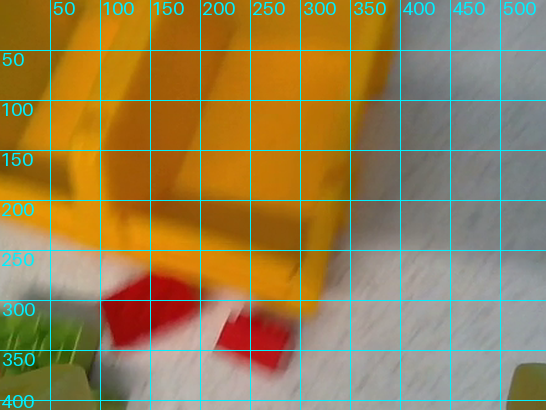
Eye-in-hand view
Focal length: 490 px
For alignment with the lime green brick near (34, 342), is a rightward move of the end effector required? No.
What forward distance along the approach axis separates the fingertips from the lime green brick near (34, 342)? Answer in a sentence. Moving straight along its axis, the tool tip reaches the level of the lime green brick near (34, 342) after 136 millimeters.
